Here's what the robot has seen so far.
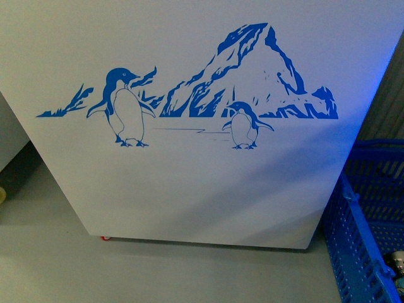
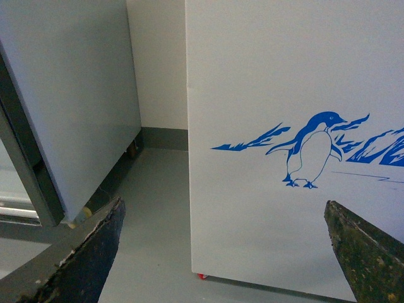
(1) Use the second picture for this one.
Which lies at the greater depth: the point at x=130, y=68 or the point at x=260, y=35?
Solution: The point at x=130, y=68
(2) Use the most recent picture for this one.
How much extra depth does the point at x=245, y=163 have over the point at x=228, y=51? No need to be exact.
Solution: 3 inches
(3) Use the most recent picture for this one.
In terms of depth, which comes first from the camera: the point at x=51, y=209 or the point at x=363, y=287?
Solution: The point at x=363, y=287
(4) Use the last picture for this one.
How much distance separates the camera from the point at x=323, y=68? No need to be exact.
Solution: 12 inches
